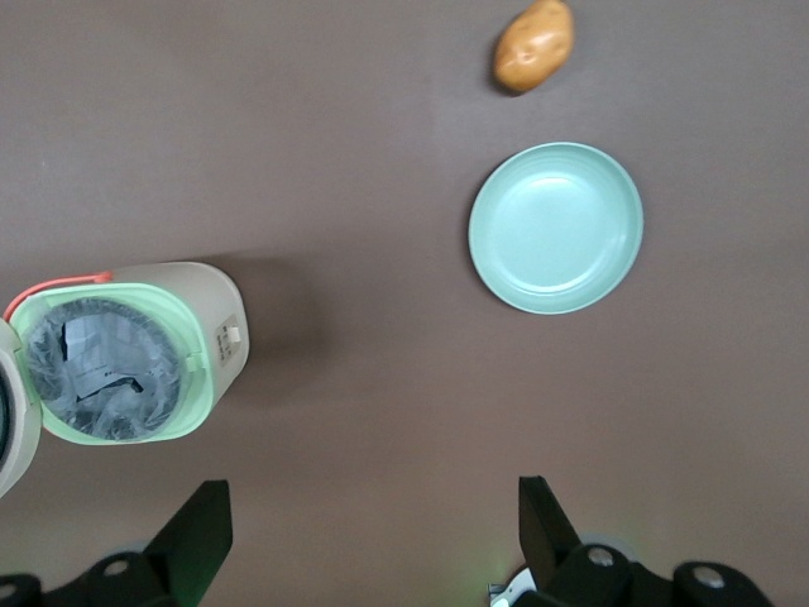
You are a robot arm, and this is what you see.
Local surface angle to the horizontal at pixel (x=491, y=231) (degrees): 17
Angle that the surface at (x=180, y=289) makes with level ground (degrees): 86
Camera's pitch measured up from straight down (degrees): 15
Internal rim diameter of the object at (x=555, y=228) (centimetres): 19
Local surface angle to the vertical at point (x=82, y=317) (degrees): 80
